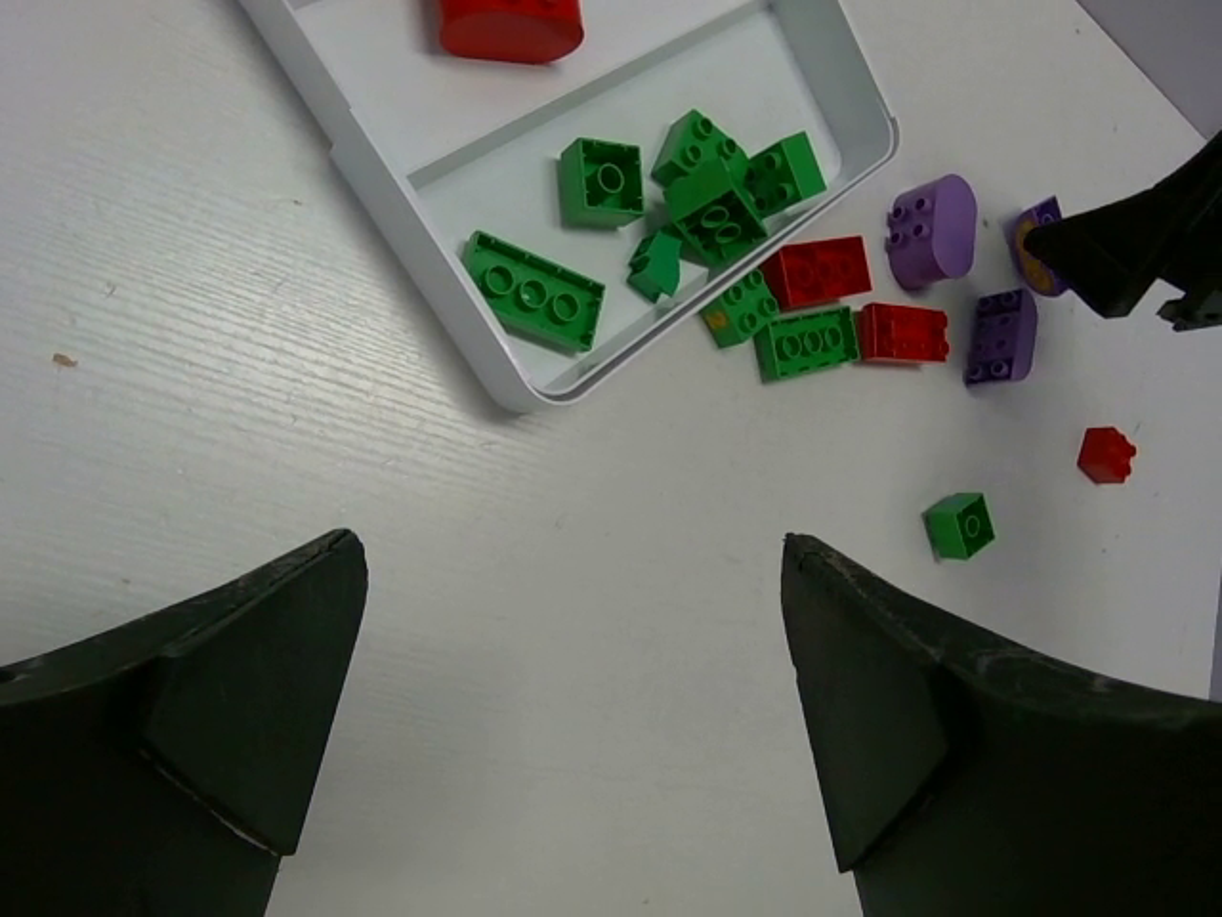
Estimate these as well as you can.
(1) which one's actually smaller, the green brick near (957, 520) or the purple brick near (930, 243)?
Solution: the green brick
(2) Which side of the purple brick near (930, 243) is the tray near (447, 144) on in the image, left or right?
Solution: left
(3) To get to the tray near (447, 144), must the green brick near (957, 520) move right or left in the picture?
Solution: left
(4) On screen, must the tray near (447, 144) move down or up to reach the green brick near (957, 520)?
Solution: down
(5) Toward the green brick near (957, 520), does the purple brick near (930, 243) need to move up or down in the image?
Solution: down
